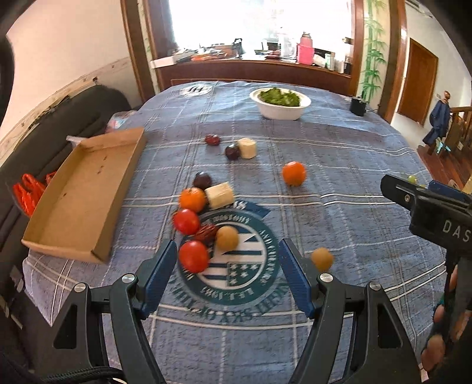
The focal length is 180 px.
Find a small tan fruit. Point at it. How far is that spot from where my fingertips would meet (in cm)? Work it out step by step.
Where the fingertips would meet: pixel (226, 240), depth ≈ 13.1 cm
Small tan fruit: pixel (227, 240), depth ≈ 19.4 cm
Ahead = object depth - fingertip depth = 19.4 - 13.1 = 6.3 cm
Right of the fingertips ≈ 0.0 cm
Down from the fingertips ≈ 1.7 cm
Straight-line distance = √(ahead² + right² + down²) = √(6.3² + 0.0² + 1.7²) = 6.5 cm
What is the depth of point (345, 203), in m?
0.23
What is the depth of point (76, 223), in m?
0.23
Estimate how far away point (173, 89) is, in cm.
64.4
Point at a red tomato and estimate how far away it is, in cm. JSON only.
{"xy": [194, 258], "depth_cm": 17.4}
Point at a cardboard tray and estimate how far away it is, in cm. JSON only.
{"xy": [73, 221], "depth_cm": 22.8}
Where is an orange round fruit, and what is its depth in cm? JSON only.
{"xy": [294, 174], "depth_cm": 24.5}
